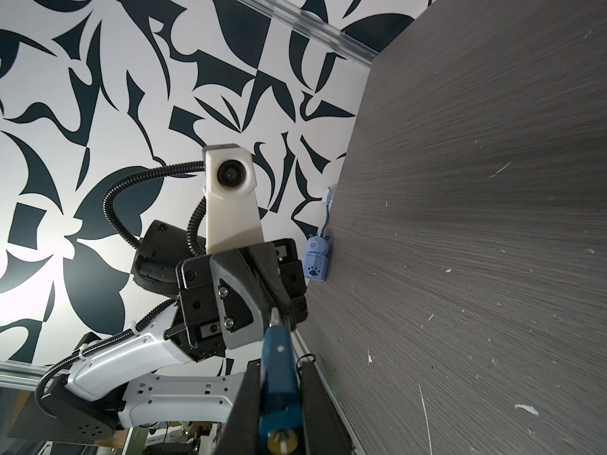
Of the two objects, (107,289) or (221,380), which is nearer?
(221,380)

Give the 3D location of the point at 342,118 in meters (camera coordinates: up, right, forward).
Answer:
(0.302, 0.110, 0.773)

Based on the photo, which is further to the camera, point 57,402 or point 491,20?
point 491,20

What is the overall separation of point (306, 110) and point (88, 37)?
0.552 meters

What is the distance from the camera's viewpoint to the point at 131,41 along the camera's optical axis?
0.590m

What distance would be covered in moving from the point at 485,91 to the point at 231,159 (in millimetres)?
349

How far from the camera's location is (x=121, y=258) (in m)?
0.621

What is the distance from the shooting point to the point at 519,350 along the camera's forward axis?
0.239m

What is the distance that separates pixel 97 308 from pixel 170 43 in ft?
2.170

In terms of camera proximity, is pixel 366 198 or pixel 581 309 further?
pixel 366 198

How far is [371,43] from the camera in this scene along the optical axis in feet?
2.362

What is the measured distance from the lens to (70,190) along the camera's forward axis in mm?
574

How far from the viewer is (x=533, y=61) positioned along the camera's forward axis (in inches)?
11.95

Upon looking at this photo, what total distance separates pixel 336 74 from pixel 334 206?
36.7 cm

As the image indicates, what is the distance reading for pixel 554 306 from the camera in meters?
0.227

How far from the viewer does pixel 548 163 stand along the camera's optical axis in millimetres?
261

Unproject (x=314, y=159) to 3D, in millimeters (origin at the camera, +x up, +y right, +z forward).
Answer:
(187, 26, 760)
